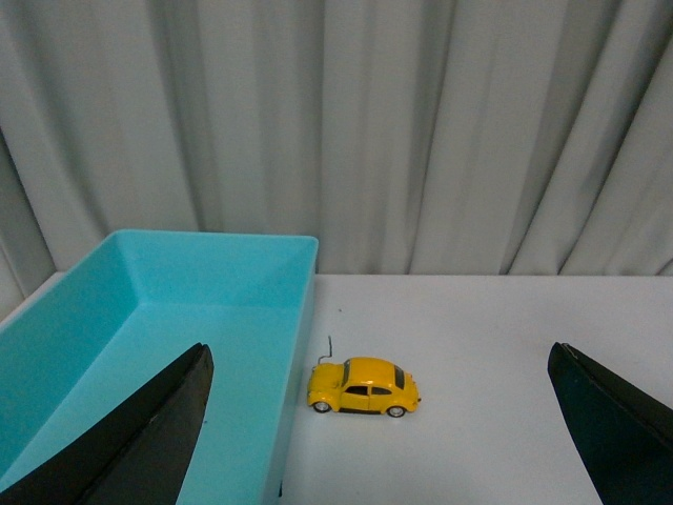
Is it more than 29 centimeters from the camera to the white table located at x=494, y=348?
Yes

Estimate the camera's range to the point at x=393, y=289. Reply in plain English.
Seen from the camera, the point at x=393, y=289 lies at a depth of 56.9 centimeters.

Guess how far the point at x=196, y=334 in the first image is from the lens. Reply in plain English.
The depth at the point at x=196, y=334 in the first image is 48.6 centimeters.

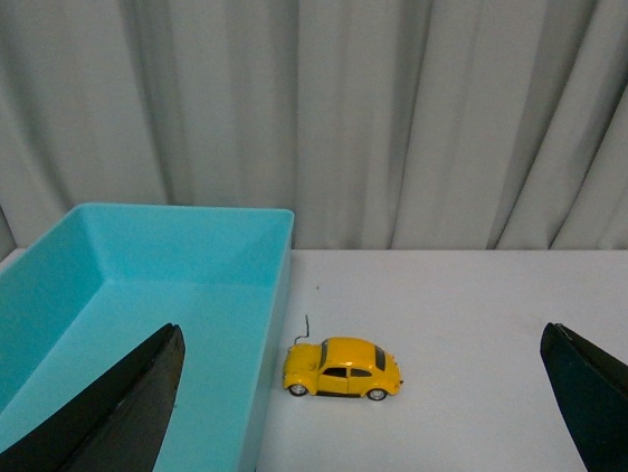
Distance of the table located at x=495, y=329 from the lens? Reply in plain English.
The table located at x=495, y=329 sits 47.8 centimeters from the camera.

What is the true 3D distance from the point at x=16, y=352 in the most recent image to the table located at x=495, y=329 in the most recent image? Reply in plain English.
Measured point to point, the point at x=16, y=352 in the most recent image and the table located at x=495, y=329 in the most recent image are 47.0 centimeters apart.

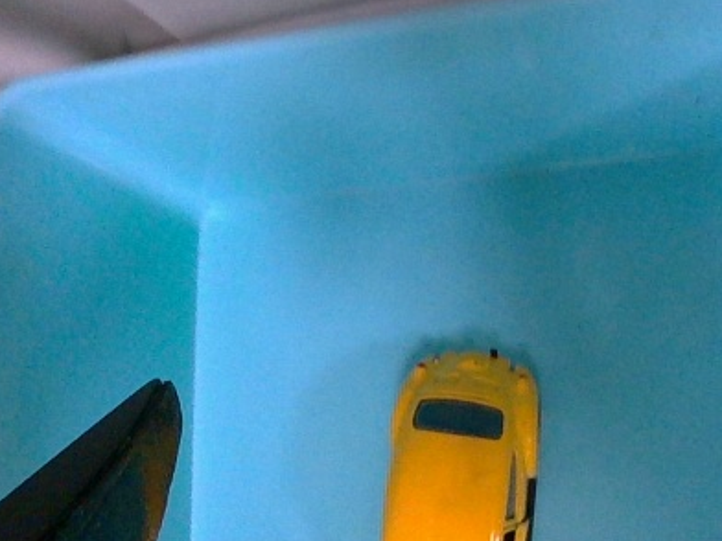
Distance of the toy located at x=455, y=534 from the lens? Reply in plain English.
The toy located at x=455, y=534 is at a depth of 20.5 centimeters.

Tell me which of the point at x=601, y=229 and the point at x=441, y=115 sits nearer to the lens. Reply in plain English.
Measured from the camera, the closer of the point at x=601, y=229 and the point at x=441, y=115 is the point at x=441, y=115.

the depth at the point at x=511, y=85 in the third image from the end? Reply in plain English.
Along the camera's viewing axis, the point at x=511, y=85 in the third image from the end is 44.0 centimeters out.

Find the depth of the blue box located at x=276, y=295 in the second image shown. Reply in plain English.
The depth at the blue box located at x=276, y=295 in the second image shown is 38.2 centimeters.

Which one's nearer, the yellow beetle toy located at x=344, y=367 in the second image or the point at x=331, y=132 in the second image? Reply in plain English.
When the yellow beetle toy located at x=344, y=367 in the second image and the point at x=331, y=132 in the second image are compared by distance to the camera, the closer is the yellow beetle toy located at x=344, y=367 in the second image.

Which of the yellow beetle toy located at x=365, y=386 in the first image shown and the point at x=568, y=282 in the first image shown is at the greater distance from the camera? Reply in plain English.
Comparing the point at x=568, y=282 in the first image shown and the yellow beetle toy located at x=365, y=386 in the first image shown, the more distant object is the point at x=568, y=282 in the first image shown.

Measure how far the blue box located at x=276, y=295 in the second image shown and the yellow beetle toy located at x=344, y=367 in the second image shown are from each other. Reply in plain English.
The direct distance between the blue box located at x=276, y=295 in the second image shown and the yellow beetle toy located at x=344, y=367 in the second image shown works out to 8.4 centimeters.

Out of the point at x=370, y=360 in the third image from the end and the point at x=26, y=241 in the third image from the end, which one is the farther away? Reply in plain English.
Of the two, the point at x=370, y=360 in the third image from the end and the point at x=26, y=241 in the third image from the end, the farther is the point at x=26, y=241 in the third image from the end.

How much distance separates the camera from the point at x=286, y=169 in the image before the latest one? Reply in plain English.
The point at x=286, y=169 in the image before the latest one has a depth from the camera of 53.4 centimeters.

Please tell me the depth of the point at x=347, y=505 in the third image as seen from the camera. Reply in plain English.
The point at x=347, y=505 in the third image lies at roughly 25.9 centimeters from the camera.

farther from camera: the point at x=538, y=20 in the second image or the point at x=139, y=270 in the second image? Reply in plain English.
Of the point at x=538, y=20 in the second image and the point at x=139, y=270 in the second image, the camera is farther from the point at x=139, y=270 in the second image.

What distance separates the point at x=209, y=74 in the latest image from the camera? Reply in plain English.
The point at x=209, y=74 in the latest image has a depth from the camera of 18.9 centimeters.

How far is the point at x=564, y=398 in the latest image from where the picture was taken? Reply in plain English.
Relative to the camera, the point at x=564, y=398 in the latest image sits at a depth of 24.4 centimeters.

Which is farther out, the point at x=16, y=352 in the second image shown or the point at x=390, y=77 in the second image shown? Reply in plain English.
Of the point at x=16, y=352 in the second image shown and the point at x=390, y=77 in the second image shown, the more remote from the camera is the point at x=390, y=77 in the second image shown.

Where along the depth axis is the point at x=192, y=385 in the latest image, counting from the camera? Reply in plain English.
The point at x=192, y=385 in the latest image is at a depth of 28.3 centimeters.

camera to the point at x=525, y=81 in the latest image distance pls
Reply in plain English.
The z-distance from the camera to the point at x=525, y=81 in the latest image is 19.4 centimeters.

